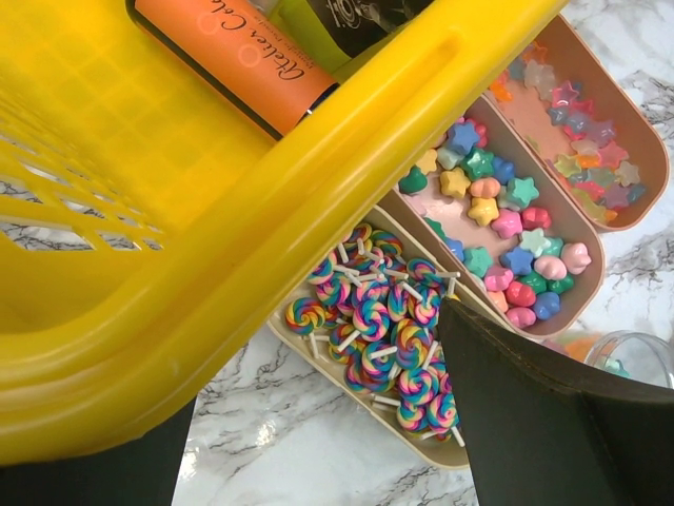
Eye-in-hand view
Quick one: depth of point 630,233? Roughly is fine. 36cm
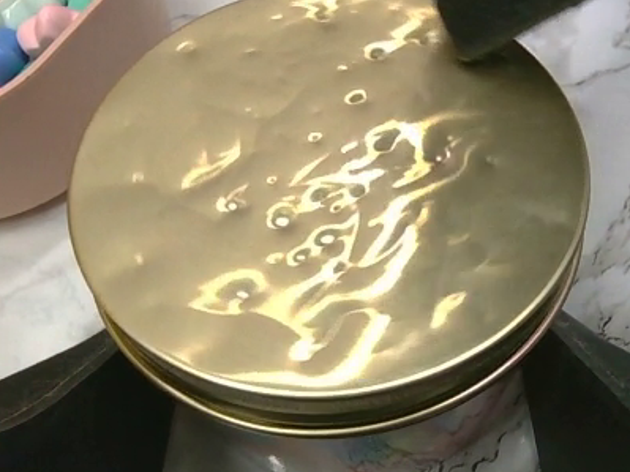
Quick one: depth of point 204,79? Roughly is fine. 11cm
